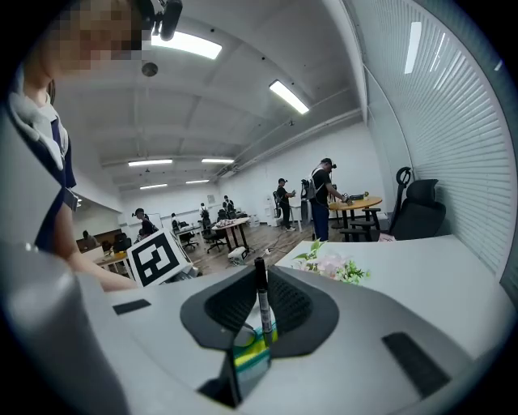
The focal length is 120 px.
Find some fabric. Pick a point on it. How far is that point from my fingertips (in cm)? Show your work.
Where the fingertips would meet: pixel (254, 264), depth ≈ 10.7 cm
Fabric: pixel (320, 177), depth ≈ 169.8 cm
Ahead = object depth - fingertip depth = 169.8 - 10.7 = 159.1 cm
Right of the fingertips ≈ 87.6 cm
Down from the fingertips ≈ -47.9 cm
Straight-line distance = √(ahead² + right² + down²) = √(159.1² + 87.6² + (-47.9)²) = 187.8 cm
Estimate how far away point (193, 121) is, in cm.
268.7
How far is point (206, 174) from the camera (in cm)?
609.6
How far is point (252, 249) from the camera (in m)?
3.023
